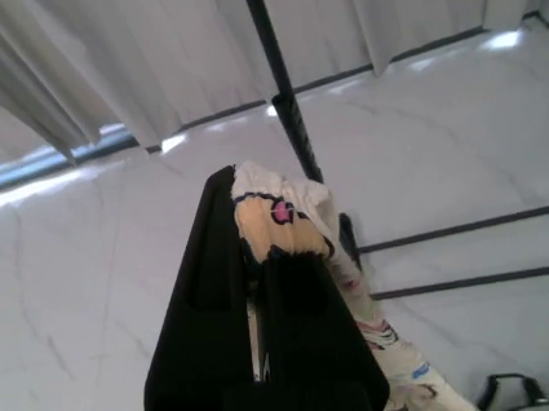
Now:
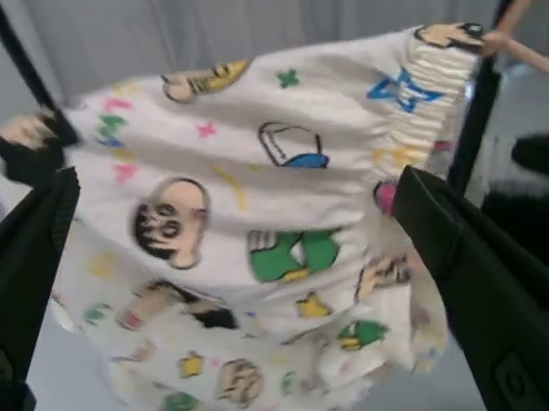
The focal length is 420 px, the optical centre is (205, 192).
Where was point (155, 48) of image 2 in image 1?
out of view
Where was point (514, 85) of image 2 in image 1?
out of view
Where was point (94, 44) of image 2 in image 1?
out of view
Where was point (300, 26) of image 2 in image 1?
out of view
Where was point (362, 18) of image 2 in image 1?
out of view
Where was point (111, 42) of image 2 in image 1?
out of view
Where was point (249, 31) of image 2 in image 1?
out of view
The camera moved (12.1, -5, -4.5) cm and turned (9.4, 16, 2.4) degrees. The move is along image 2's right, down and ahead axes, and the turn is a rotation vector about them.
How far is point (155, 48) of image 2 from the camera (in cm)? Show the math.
Match in image 1: out of view, so can't triangulate
Depth by eye ≈ 143.0 cm
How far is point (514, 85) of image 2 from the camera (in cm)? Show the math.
Match in image 1: out of view, so can't triangulate
Depth by eye ≈ 169.7 cm
